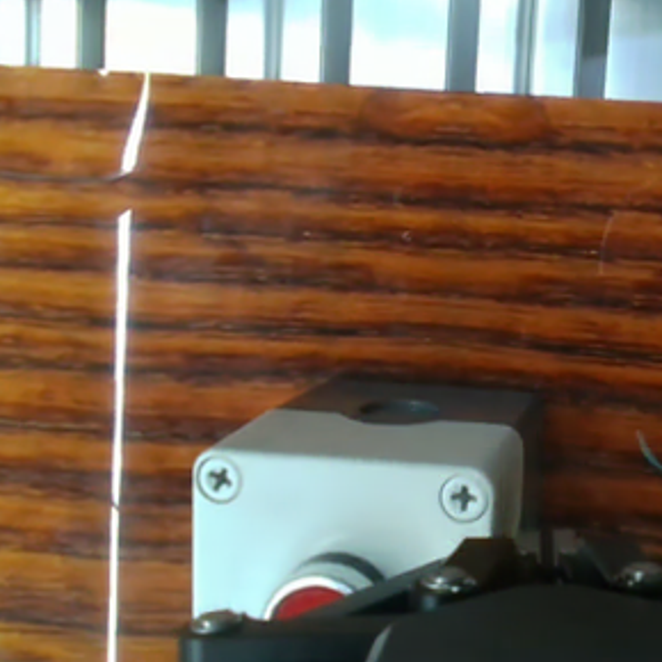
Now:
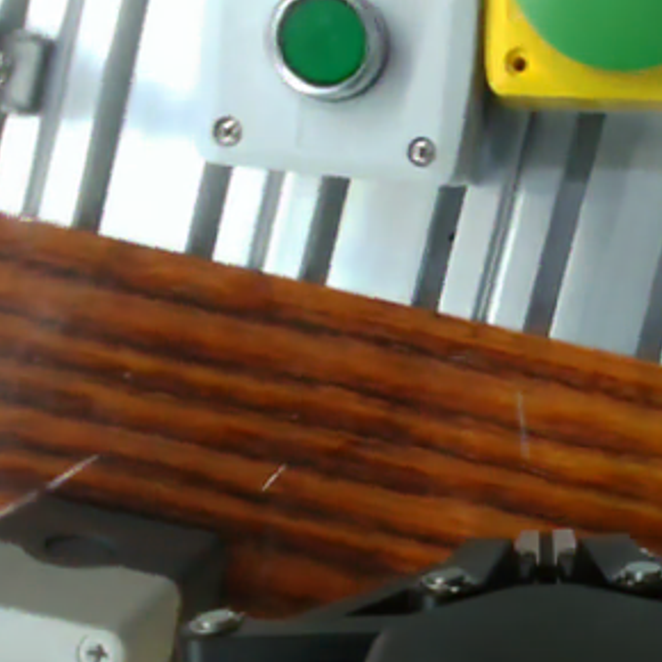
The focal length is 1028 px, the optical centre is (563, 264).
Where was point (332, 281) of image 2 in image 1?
[611, 93]
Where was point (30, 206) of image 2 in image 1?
[271, 71]
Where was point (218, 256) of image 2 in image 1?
[481, 88]
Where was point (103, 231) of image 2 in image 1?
[354, 82]
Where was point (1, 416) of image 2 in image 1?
[278, 302]
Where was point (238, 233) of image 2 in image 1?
[500, 56]
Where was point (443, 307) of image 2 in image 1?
out of view
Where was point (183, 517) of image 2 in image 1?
[489, 382]
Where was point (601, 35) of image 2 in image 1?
out of view
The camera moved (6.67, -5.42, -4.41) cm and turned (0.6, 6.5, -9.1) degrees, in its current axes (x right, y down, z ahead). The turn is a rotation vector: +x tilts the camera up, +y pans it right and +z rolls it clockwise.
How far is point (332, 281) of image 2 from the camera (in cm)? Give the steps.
Same point in image 1: (611, 93)
Lens distortion: small
Without the rotation = (611, 93) rotated by (-0.6, -6.5, 9.1) degrees = (520, 105)
Parallax in x = 520 - 332 = 188 px
Pixels from centre = 520 - 563 = -43 px
Depth = (focal length * move right - pixels from centre * move ahead) / parallax = (1028 * 6.67 - (-43) * (-4.41)) / 188 = (6856.76 - 189.63) / 188 = 6667.13 / 188 = 35.5 cm
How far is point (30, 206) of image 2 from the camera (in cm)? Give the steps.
Same point in image 1: (271, 71)
Lens distortion: small
Without the rotation = (271, 71) rotated by (-0.6, -6.5, 9.1) degrees = (177, 20)
Parallax in y = 20 - 206 = -186 px
Pixels from centre = 20 - 264 = -244 px
Depth = (focal length * move down - pixels from centre * move ahead) / parallax = (1028 * (-5.42) - (-244) * (-4.41)) / (-186) = (-5571.76 - 1076.04) / (-186) = -6647.8 / (-186) = 35.7 cm
